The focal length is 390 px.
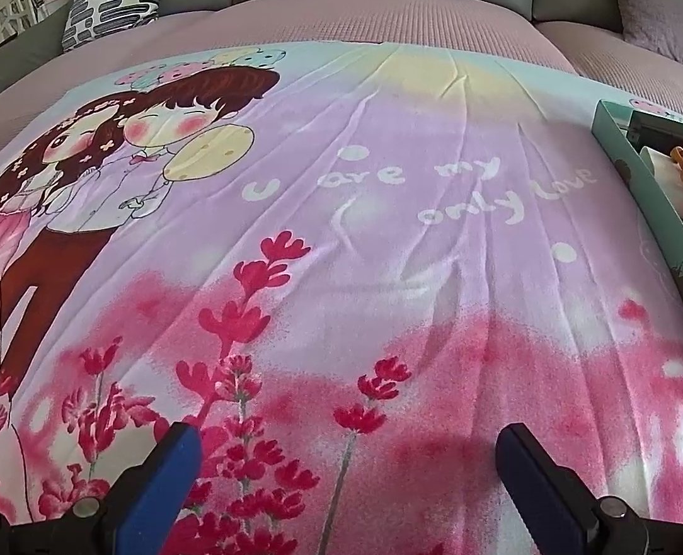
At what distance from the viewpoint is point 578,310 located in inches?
5.71

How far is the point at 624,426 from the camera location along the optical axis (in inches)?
4.26

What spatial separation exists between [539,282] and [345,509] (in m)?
0.123

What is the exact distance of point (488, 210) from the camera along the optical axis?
18.9 cm

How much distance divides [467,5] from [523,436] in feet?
2.518

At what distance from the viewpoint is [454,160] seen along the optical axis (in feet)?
0.713

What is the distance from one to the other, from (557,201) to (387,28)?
39.1 cm

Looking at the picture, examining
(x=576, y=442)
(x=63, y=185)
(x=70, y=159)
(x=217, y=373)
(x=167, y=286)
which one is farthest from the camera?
(x=70, y=159)

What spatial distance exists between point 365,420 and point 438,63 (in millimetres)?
334

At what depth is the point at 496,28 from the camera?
1.523ft

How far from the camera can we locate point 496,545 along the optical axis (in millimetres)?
89

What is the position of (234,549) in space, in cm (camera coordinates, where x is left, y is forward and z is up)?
(3.4, 9.4, -8.2)

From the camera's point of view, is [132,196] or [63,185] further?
[63,185]

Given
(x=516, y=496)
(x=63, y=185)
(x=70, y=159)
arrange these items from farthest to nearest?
1. (x=70, y=159)
2. (x=63, y=185)
3. (x=516, y=496)

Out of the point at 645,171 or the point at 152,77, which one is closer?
the point at 645,171

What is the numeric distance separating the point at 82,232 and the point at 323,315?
16.9 cm

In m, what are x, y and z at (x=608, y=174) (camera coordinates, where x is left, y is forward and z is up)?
(-0.178, 0.209, 0.075)

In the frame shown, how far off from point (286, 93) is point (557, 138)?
0.684ft

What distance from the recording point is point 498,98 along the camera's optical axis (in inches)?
10.74

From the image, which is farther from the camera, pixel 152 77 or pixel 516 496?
pixel 152 77

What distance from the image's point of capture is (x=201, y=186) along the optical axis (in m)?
0.217

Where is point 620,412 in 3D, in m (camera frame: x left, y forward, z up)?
(-0.107, 0.112, -0.048)

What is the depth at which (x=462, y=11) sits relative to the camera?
0.531 m
